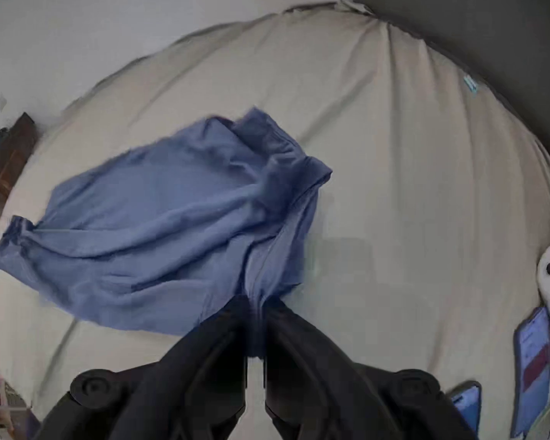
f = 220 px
Operator: Hey, which is nearer the camera, point 382,301 or point 203,249? Answer in a sentence.
Robot: I'd say point 382,301.
Operator: What's the range from the camera to point 345,250? Answer in a sentence.
Robot: I'd estimate 20.6 cm.
Operator: distance from camera to point 174,187? Answer in a sentence.
Robot: It's roughly 25.8 cm from the lens.
